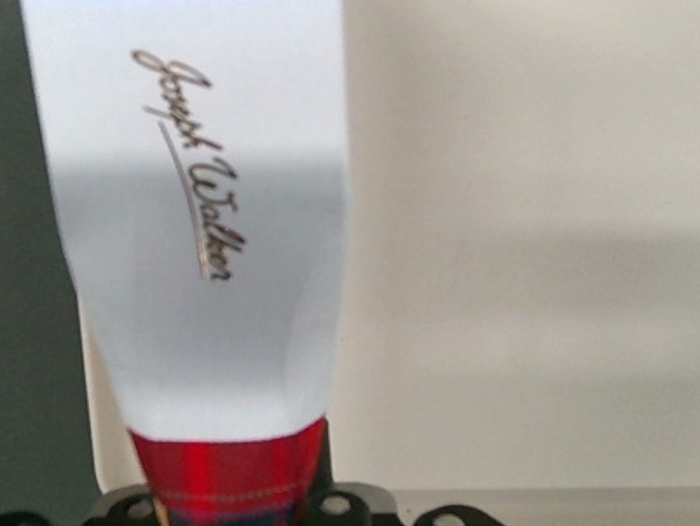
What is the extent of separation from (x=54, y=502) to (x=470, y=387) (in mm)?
197

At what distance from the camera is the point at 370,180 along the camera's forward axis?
10.66 inches

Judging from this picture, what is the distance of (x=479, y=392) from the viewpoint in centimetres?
30.2

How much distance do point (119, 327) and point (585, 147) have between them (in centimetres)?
23.2

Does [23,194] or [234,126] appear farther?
[23,194]

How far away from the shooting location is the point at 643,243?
286mm

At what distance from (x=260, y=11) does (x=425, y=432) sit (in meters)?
0.261

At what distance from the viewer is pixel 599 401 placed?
0.306 metres

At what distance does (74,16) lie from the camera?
6.7 centimetres

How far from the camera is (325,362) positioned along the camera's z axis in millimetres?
92

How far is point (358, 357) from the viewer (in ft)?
0.963

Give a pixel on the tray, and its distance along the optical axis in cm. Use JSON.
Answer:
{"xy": [606, 149], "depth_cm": 27.4}

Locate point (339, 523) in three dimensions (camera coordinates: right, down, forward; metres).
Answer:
(-0.002, 0.043, 0.113)

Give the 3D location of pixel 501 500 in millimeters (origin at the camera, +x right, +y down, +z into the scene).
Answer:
(68, 107, 319)

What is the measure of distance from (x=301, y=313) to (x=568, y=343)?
236 millimetres

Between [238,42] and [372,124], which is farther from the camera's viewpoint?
[372,124]

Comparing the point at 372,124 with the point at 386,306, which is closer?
the point at 372,124

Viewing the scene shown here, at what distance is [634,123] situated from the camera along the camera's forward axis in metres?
0.271
